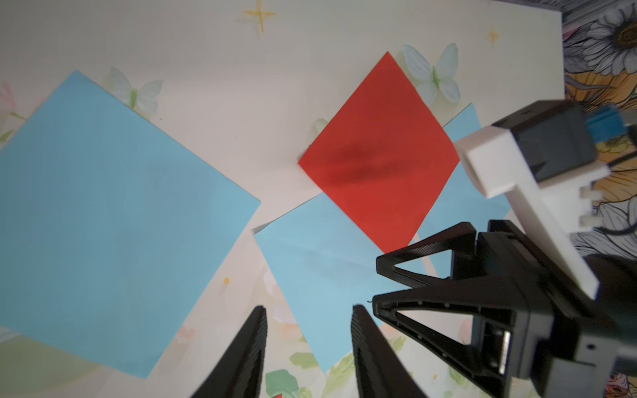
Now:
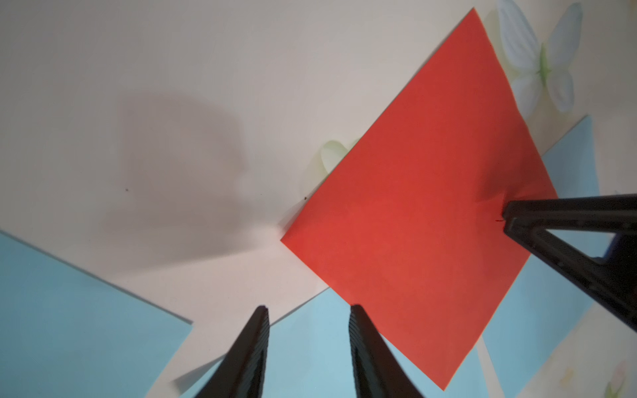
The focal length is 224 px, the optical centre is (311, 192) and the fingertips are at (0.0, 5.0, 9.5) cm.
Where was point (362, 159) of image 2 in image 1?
[336, 127]
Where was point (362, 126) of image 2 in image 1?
[334, 110]
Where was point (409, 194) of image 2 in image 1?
[363, 146]
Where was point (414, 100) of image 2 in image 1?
[361, 98]
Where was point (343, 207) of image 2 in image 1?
[328, 151]
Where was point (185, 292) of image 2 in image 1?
[256, 186]
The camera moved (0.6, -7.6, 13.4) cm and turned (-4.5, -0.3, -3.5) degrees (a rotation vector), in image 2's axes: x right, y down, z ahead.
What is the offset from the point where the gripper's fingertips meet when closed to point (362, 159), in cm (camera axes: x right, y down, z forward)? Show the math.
Same point in image 1: (336, 127)
Lens distortion: small, but non-square pixels can throw off triangulation
Estimated depth ~ 13.7 cm
Right of the camera = (x - centre x) * depth / focal length = (362 - 311) * 13.7 / 224 = 3.1 cm
Down from the camera = (y - centre y) * depth / focal length = (159 - 192) * 13.7 / 224 = -2.0 cm
Offset = (right, down, depth) - fingertips = (3.1, -2.0, 13.7) - (0.0, 5.0, 9.5) = (3.1, -7.0, 4.2) cm
Would closing now pinch that exact spot? no
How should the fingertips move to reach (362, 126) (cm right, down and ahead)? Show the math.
Same point in image 1: (334, 110)
Lens distortion: small, but non-square pixels can throw off triangulation
Estimated depth ~ 13.5 cm
Right of the camera ~ 3.1 cm
Down from the camera ~ -3.7 cm
Offset = (right, down, depth) - fingertips = (3.1, -3.7, 13.5) - (0.0, 5.0, 9.5) = (3.1, -8.7, 4.0) cm
Would closing now pinch that exact spot? no
